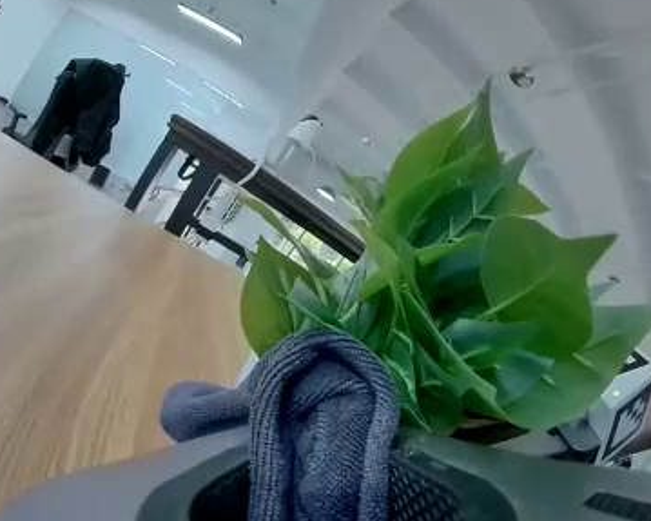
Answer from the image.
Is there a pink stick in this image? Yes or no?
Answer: No.
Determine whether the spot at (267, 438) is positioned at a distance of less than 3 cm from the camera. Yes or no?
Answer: No.
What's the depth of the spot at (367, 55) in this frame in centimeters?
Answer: Approx. 338 cm.
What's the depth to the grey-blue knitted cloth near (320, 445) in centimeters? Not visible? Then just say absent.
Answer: Approx. 7 cm.
